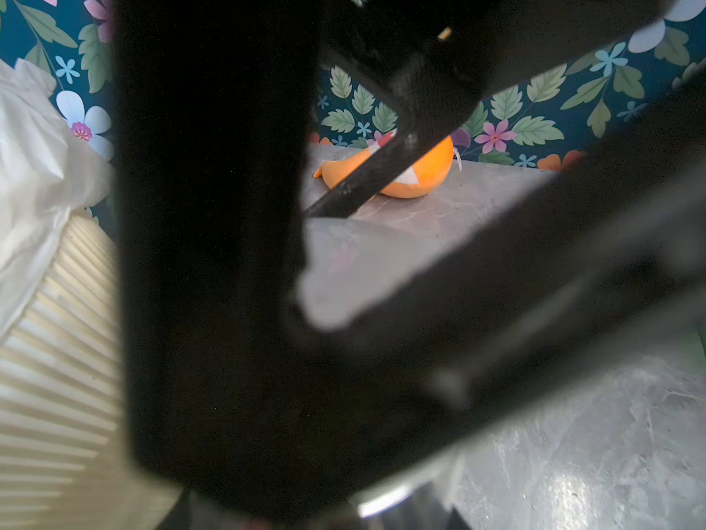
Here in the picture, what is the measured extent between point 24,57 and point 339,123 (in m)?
0.49

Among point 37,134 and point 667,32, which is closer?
point 37,134

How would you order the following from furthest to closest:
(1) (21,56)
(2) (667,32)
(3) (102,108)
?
1. (2) (667,32)
2. (3) (102,108)
3. (1) (21,56)

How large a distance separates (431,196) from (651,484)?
383 mm

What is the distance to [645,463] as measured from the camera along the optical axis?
0.29 meters

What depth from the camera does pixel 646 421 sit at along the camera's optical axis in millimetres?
308

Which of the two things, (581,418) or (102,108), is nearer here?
(581,418)

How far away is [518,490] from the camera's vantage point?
27.7 centimetres

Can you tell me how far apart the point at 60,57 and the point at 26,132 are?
0.40m

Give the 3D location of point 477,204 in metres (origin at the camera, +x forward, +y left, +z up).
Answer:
(0.493, -0.191, 0.089)

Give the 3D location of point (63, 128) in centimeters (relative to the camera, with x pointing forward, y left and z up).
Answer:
(11.1, 12.2, 5.4)

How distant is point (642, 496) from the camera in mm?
276

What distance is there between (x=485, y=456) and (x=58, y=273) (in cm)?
34.5

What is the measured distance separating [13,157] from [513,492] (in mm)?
381

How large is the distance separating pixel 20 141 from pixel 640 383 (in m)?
0.48

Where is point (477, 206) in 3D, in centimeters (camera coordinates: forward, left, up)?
(48.9, -19.0, 8.5)

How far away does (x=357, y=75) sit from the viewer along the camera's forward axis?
0.09m

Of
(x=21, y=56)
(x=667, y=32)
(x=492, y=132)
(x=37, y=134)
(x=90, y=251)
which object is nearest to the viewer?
(x=37, y=134)

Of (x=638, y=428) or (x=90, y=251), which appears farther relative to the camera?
(x=638, y=428)

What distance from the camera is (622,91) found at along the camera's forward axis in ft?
1.58

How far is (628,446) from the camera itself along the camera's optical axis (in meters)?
0.30

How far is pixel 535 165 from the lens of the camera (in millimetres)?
579

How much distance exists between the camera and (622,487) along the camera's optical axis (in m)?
0.28
